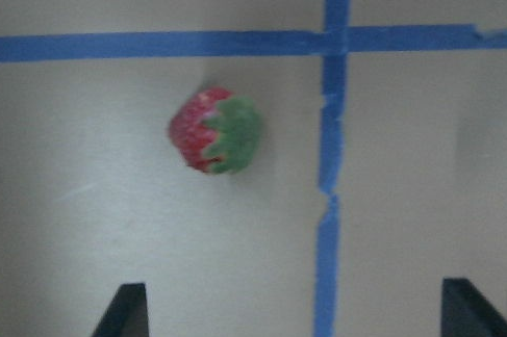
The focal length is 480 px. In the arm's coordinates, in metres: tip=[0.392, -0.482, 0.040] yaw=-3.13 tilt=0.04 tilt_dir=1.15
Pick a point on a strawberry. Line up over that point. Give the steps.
Strawberry: at (214, 129)
Spot straight below the gripper: (285, 238)
Gap right in the picture ≈ -0.025 m
Gap up in the picture ≈ 0.053 m
Picture right, in the arm's axes = (cos(yaw), sin(yaw)) = (cos(-3.13), sin(-3.13)) = (-1.000, -0.012)
Picture up, in the arm's axes = (-sin(yaw), cos(yaw)) = (0.012, -1.000)
Move = gap right × picture right + gap up × picture up = -0.025 × (-1.000, -0.012) + 0.053 × (0.012, -1.000) = (0.026, -0.053) m
Target = tip + move = (0.392, -0.482) + (0.026, -0.053) = (0.418, -0.535) m
Distance to move = √(0.026² + (-0.053)²) = 0.059 m
Lined up to begin with (within 0.02 m)? 0.059 ≥ 0.02, so no
